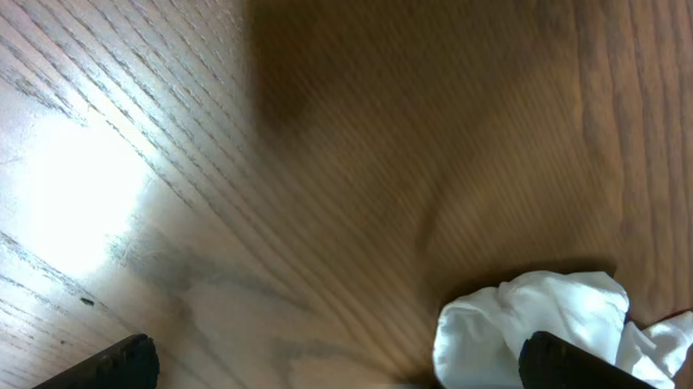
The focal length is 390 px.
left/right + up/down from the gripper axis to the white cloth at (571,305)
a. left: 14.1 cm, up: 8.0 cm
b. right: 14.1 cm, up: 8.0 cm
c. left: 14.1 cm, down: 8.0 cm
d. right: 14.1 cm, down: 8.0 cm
d.
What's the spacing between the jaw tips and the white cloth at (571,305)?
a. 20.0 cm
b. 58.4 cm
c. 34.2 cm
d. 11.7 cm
a.
